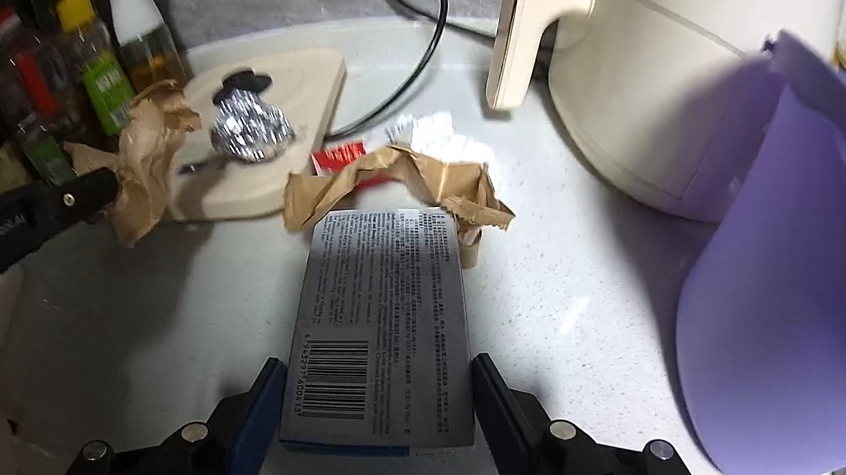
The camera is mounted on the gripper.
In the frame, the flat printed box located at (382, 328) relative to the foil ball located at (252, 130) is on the right.
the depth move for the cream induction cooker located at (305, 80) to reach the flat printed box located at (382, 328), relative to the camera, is closer
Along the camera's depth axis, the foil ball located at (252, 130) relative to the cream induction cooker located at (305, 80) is closer.
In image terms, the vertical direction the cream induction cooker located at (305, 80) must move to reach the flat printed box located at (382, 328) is down.
